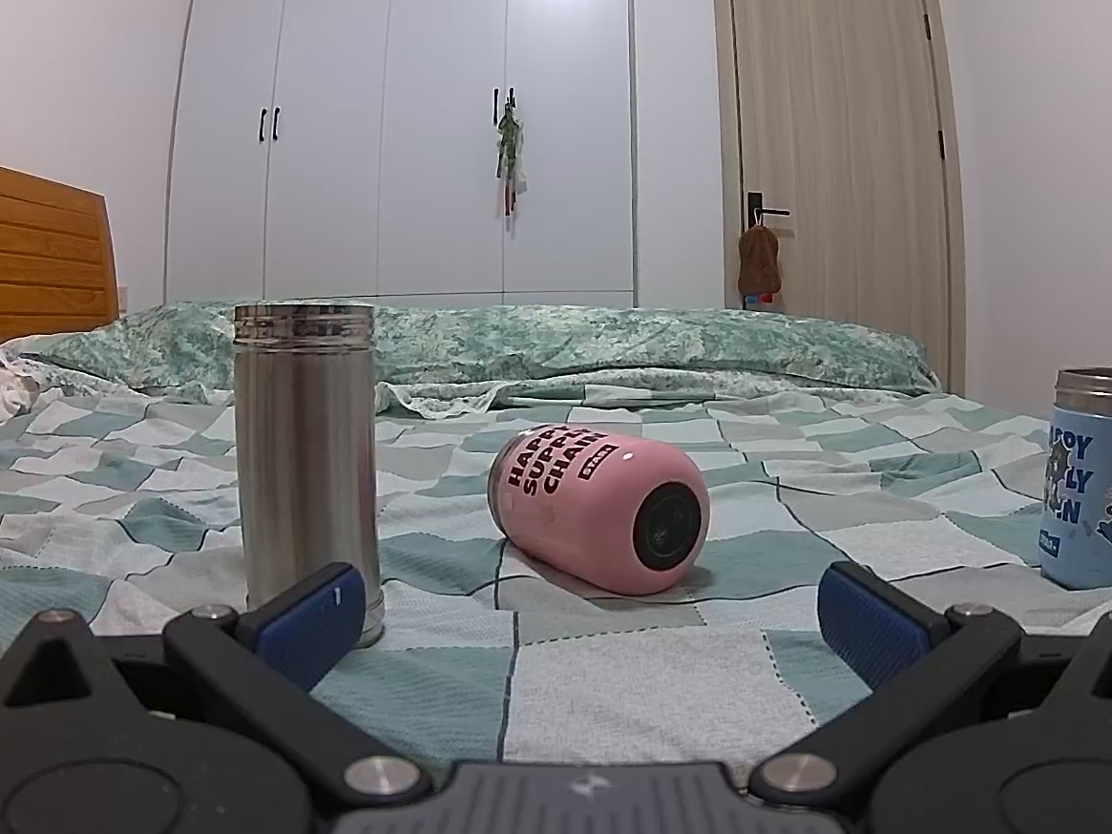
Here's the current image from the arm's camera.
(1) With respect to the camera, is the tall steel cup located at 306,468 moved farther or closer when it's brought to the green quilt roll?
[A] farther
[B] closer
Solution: [A] farther
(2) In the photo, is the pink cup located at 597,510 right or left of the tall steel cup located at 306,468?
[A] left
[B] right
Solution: [B] right
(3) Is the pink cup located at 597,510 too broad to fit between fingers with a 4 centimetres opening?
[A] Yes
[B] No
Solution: [A] Yes
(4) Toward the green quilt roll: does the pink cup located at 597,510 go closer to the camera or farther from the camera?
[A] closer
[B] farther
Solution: [B] farther
